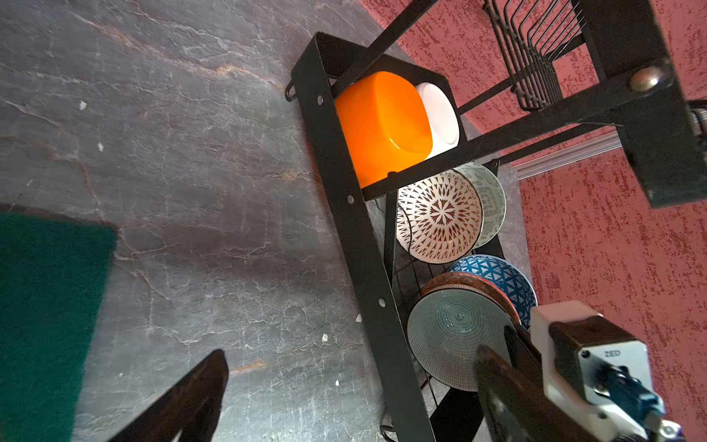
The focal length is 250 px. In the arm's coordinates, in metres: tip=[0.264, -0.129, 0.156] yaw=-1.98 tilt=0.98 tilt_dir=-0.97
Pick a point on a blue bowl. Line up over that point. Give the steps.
Blue bowl: pixel (494, 269)
Going straight down, the gripper lands at: (234, 333)
Gap right in the picture ≈ 0.290 m
Gap up in the picture ≈ 0.060 m
Picture right, in the arm's axes = (cos(yaw), sin(yaw)) = (cos(-1.98), sin(-1.98)) = (-0.398, -0.917)
Picture up, in the arm's axes = (-sin(yaw), cos(yaw)) = (0.917, -0.398)
Move = gap right · picture right + gap up · picture up = 0.290 · (-0.398, -0.917) + 0.060 · (0.917, -0.398) = (-0.060, -0.290) m
Goal = tip + move = (0.264, -0.129) + (-0.060, -0.290) = (0.204, -0.419) m
Length of the move = √((-0.060)² + (-0.290)²) = 0.296 m
Lined up before moving (within 0.02 m)? 0.296 ≥ 0.02, so no
